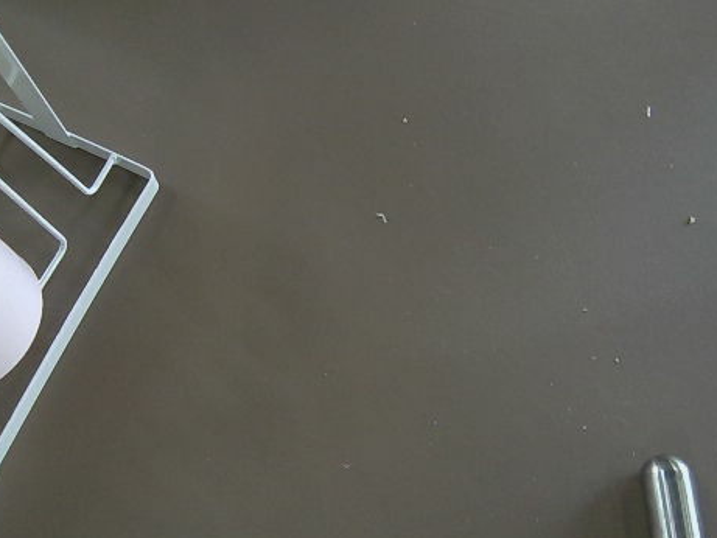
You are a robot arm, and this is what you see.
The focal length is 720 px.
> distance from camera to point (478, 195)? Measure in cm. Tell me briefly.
The depth of point (478, 195) is 42.0 cm.
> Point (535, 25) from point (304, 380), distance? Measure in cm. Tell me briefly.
The distance separating point (535, 25) and point (304, 380) is roughly 26.3 cm.
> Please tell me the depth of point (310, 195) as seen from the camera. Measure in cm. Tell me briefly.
Judging by eye, point (310, 195) is 41.3 cm from the camera.
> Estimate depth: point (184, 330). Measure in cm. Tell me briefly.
The camera's distance to point (184, 330) comes out to 38.4 cm.
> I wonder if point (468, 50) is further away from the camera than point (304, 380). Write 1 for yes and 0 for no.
1
